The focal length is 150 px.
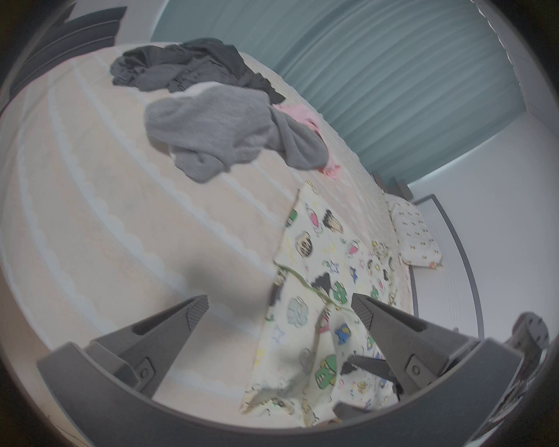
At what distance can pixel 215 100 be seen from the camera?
0.15m

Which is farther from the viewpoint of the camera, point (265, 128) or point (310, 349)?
point (265, 128)

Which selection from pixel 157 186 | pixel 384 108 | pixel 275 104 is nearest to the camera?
pixel 157 186

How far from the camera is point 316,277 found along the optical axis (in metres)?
0.24

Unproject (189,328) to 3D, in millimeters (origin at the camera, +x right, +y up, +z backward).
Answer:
(-53, -62, -70)

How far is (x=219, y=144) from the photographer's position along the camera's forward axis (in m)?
0.18

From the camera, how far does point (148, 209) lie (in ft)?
0.43

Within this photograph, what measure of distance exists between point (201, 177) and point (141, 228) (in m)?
0.10

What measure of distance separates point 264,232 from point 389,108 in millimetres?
1541

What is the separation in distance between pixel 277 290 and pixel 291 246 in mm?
70

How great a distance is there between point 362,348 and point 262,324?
0.27 m

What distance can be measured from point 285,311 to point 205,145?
9.57 inches

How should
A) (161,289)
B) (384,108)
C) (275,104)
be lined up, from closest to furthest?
(161,289), (275,104), (384,108)

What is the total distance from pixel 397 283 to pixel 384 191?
1.15 metres

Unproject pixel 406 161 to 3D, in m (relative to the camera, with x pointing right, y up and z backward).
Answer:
(1.349, 0.660, -1.227)

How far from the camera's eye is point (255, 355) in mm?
137

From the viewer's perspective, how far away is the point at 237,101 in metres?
0.17

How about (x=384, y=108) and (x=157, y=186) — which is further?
(x=384, y=108)

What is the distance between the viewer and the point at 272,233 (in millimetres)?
231

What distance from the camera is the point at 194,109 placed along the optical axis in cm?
14.3

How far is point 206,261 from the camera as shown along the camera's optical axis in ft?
0.51

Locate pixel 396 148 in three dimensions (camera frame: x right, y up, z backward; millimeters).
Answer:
(1140, 734, -1140)

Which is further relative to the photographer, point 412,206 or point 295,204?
point 412,206
